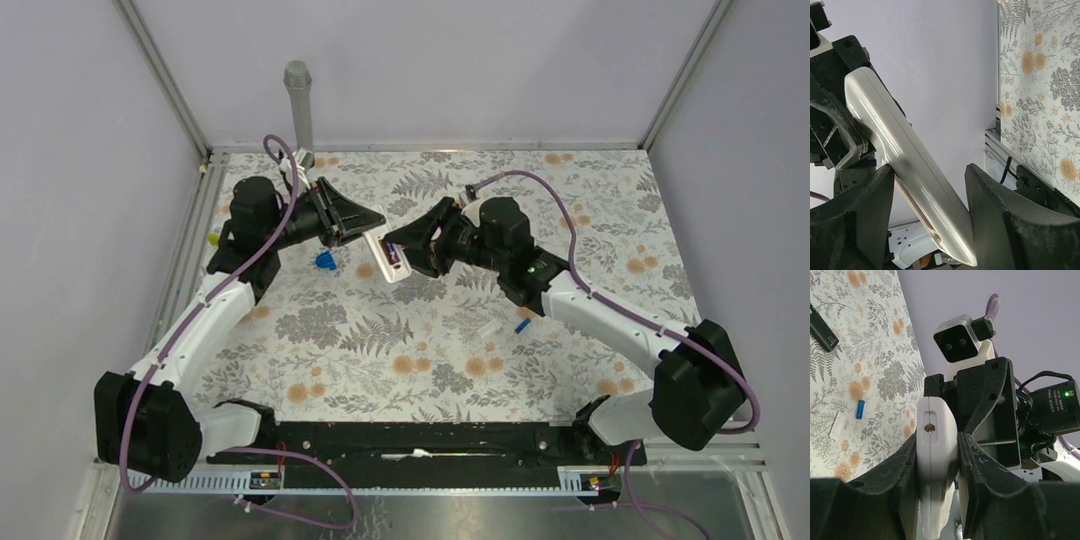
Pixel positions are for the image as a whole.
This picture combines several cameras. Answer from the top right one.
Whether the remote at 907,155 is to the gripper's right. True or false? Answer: False
